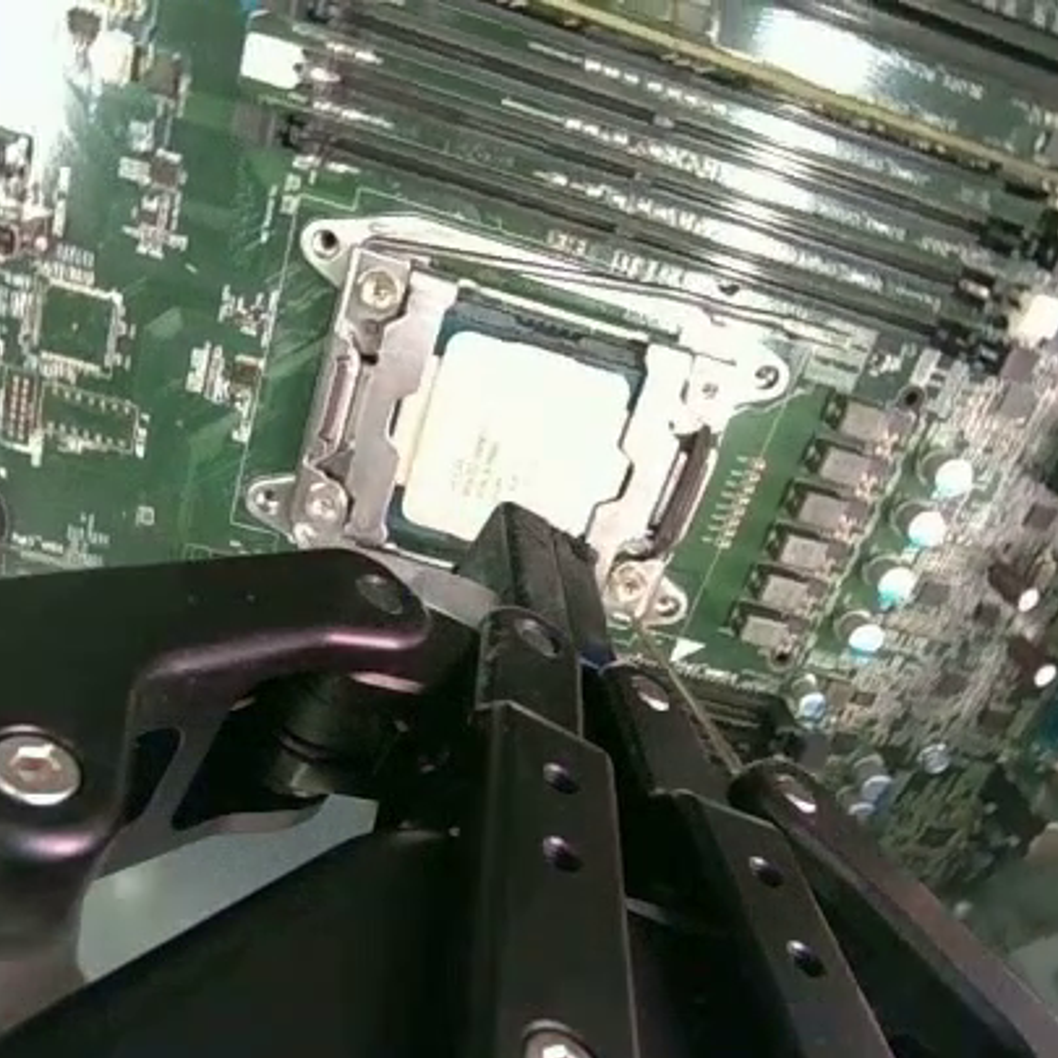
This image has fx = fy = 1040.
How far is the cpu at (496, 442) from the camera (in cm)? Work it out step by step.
Real span: about 4.8 cm
Opposite edges: (404, 416), (623, 478)
Apparent span = sqrt((623 - 404)^2 + (478 - 416)^2) = 228 px
Depth = focal length * real span / apparent span = 1040 * 4.8 / 228 = 21.9 cm
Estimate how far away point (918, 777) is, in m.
0.268
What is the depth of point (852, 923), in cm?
10.3
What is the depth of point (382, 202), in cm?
20.1
